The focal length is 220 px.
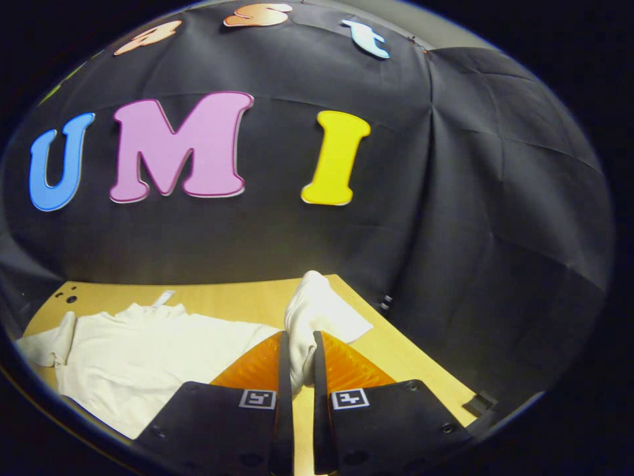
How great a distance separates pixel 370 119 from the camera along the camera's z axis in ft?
1.75

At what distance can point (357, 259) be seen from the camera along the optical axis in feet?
2.57

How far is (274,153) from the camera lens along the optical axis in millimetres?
478

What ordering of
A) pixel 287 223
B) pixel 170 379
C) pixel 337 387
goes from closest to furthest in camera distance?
pixel 337 387 → pixel 170 379 → pixel 287 223

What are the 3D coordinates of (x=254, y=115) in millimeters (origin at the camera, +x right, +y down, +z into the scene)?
(-141, -332, 409)

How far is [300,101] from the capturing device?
437 millimetres

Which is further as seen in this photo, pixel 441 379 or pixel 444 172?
pixel 444 172

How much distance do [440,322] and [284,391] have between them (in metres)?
0.80

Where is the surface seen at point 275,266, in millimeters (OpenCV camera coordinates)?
(-130, 103, 657)

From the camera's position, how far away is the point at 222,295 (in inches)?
22.36

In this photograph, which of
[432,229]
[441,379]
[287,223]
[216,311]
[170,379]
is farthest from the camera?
[432,229]

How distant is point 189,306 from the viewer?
18.99 inches

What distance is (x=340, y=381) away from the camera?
7.6cm

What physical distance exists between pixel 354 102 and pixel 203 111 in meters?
0.41

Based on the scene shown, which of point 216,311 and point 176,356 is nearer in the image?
point 176,356

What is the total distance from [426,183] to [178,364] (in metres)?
0.94

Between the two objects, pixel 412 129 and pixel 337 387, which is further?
pixel 412 129

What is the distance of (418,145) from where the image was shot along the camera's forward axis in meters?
0.64

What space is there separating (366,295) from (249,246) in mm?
541

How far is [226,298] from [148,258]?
0.28 meters

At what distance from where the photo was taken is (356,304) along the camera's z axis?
0.59 m

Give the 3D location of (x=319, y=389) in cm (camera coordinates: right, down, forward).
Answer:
(0.3, 7.4, 7.0)

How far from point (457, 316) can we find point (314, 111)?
0.87 meters
